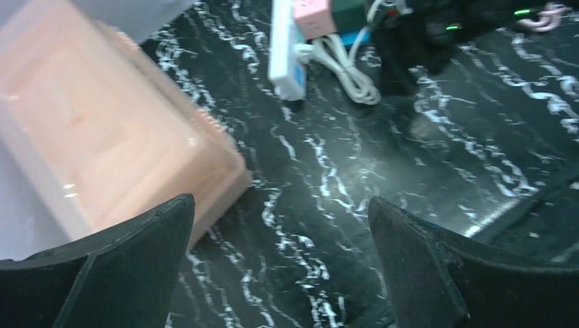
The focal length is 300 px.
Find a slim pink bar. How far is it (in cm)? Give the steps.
Position in the image: (320, 18)
Endpoints: (295, 21), (330, 13)
Size in the image = √((330 − 295)² + (21 − 13)²) = 36 px
Actual size ≈ 6.1 cm
Distance from the camera = focal length × actual size / size in the image = 300 × 6.1 / 36 = 50.8 cm
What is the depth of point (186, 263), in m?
0.516
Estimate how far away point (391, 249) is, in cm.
11.8
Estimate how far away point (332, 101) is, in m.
0.536
